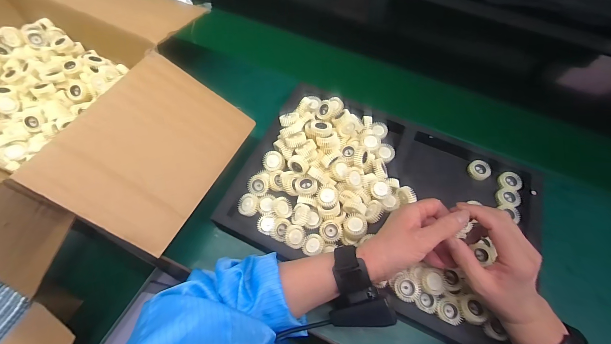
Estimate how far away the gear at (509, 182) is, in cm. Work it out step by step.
Opposite edges: (497, 181), (522, 181)
Actual size ≈ 3.7 cm
Size in the image = 522 - 497 = 25 px
Focal length ≈ 270 px
Distance from the camera = focal length * actual size / size in the image = 270 * 3.7 / 25 = 40.0 cm
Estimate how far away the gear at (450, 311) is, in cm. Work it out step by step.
Opposite edges: (449, 297), (449, 324)
Actual size ≈ 3.2 cm
Size in the image = 324 - 297 = 27 px
Distance from the camera = focal length * actual size / size in the image = 270 * 3.2 / 27 = 32.0 cm
